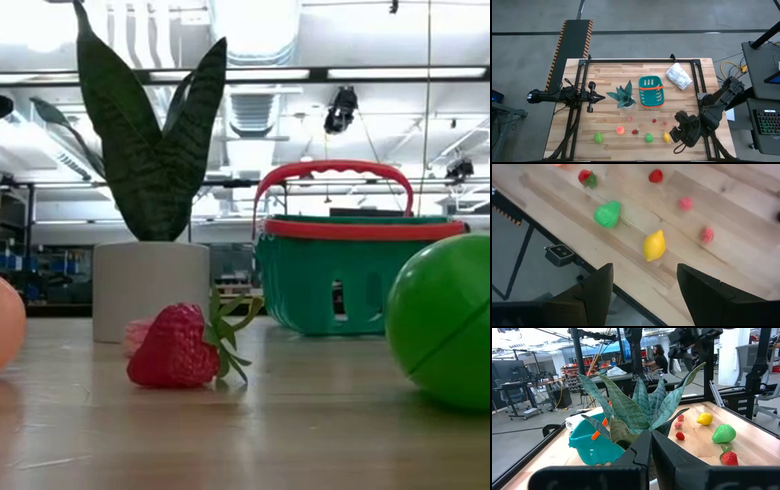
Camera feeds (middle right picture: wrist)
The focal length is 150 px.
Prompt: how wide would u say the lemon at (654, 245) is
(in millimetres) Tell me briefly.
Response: Edge to edge, the lemon at (654, 245) spans 44 millimetres.

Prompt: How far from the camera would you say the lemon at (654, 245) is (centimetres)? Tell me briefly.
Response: Seen from the camera, the lemon at (654, 245) lies at a depth of 27 centimetres.

